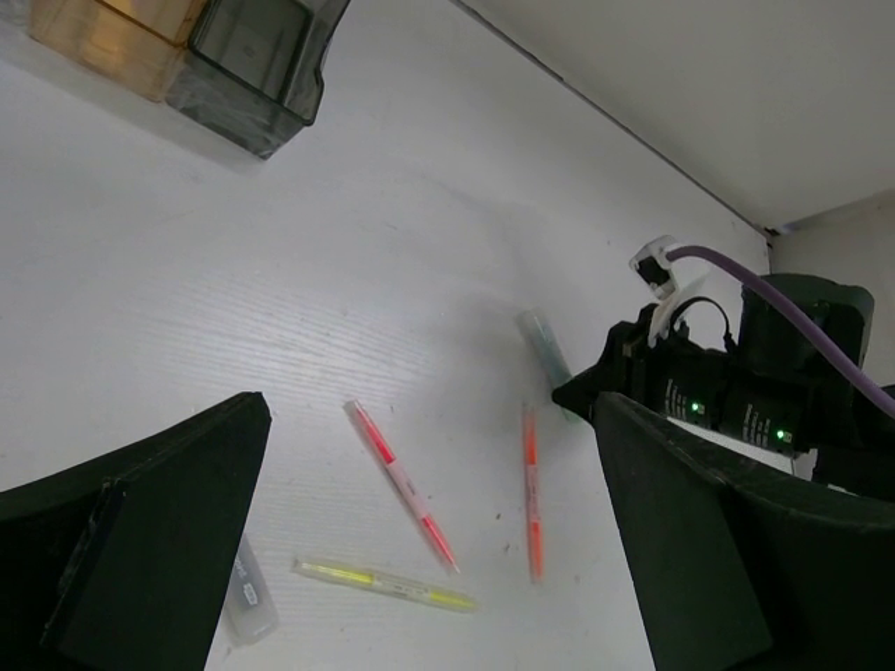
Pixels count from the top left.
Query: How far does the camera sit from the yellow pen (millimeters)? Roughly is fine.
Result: 366
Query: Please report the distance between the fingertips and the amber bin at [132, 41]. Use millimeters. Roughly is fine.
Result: 303
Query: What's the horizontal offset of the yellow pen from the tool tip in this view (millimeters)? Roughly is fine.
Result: 55 to the left
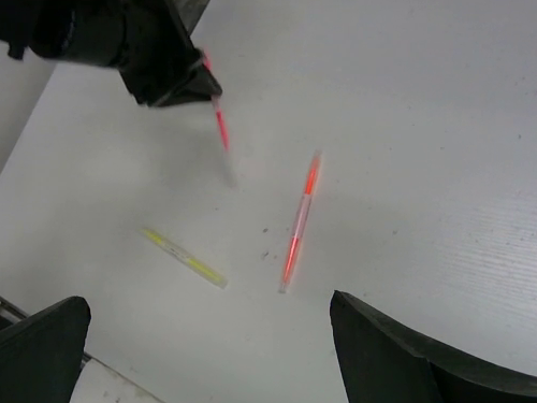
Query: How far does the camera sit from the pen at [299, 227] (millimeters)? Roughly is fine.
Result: 428
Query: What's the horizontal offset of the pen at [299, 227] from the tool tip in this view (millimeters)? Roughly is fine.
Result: 83 to the right
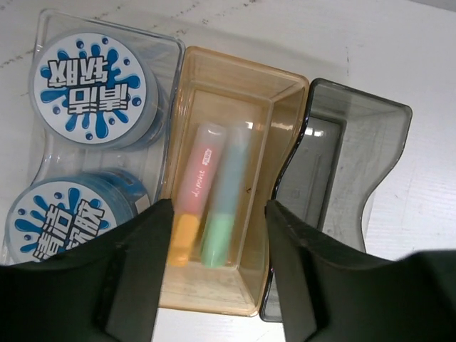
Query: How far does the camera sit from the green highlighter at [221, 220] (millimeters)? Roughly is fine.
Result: 221
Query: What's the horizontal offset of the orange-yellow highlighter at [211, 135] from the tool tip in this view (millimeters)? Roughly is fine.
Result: 9 to the left
